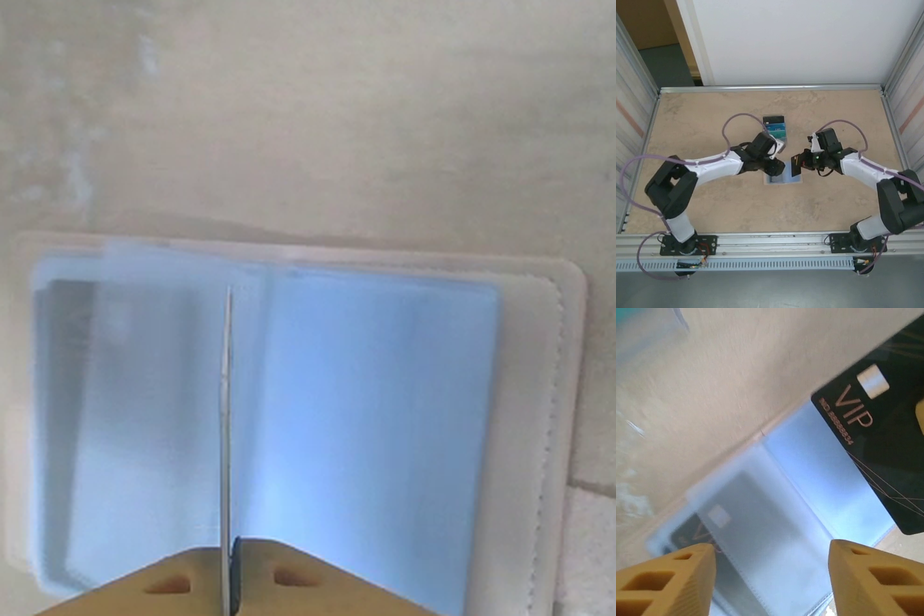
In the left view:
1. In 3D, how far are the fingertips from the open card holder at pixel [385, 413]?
I'd put it at 2.7 in.
